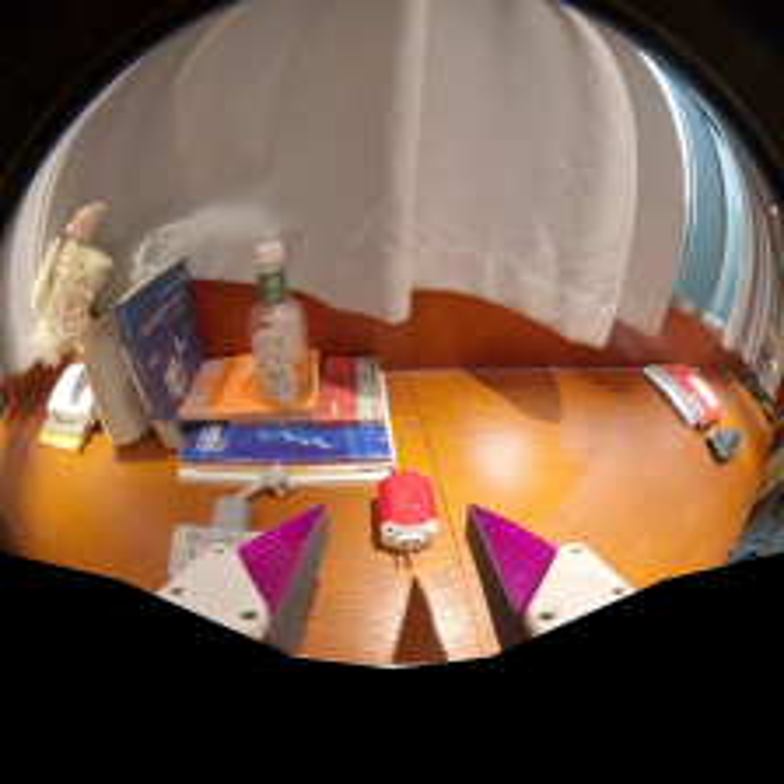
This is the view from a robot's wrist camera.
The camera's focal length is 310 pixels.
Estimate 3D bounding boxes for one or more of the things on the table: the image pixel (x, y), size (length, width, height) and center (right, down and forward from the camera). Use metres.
1. red plug adapter: [407, 512]; [0.076, 0.055, 0.057]; [0.013, 0.132, 0.296] m

